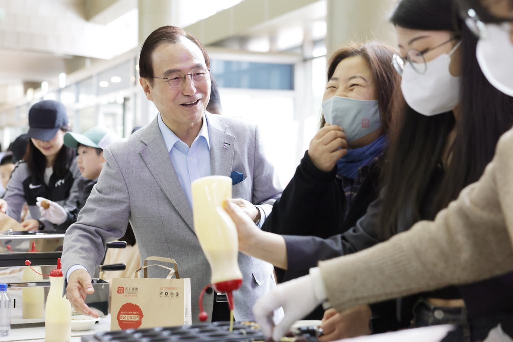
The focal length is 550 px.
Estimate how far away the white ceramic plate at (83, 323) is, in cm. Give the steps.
Endpoints: (71, 319), (99, 319)
Physical size ~ 12.3 cm
Size in the image = 99 - 71 = 28 px
Depth = focal length * physical size / size in the image = 550 * 12.3 / 28 = 241.6 cm
